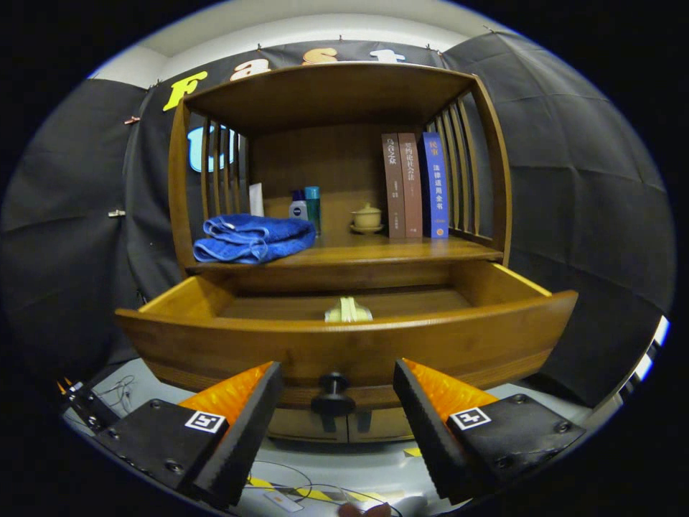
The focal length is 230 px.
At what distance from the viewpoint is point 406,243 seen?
0.429m

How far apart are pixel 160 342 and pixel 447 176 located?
617mm

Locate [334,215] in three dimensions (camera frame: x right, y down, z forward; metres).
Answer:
(-0.029, -0.140, 0.649)

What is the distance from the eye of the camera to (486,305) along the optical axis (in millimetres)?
321

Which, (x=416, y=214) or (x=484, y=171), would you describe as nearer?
(x=416, y=214)

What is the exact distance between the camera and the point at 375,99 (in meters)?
0.406

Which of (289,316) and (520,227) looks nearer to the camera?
(289,316)

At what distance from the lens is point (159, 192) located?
2.940ft

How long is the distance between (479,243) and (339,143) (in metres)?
0.478

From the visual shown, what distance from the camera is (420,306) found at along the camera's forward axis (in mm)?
369

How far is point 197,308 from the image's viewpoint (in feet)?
1.031

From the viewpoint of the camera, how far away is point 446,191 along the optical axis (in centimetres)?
44.8

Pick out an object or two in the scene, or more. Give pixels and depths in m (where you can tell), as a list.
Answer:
- knob (334,394)
- countertop (377,251): 0.381 m
- blue towel (253,238): 0.353 m
- drawer (344,345): 0.172 m

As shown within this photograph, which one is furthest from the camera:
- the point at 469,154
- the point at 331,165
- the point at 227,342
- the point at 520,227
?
the point at 520,227

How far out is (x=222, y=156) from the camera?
473 mm

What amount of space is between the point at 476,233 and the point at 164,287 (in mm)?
1451

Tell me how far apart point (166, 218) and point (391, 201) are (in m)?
1.124

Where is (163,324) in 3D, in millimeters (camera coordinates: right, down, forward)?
(-177, 72, 170)
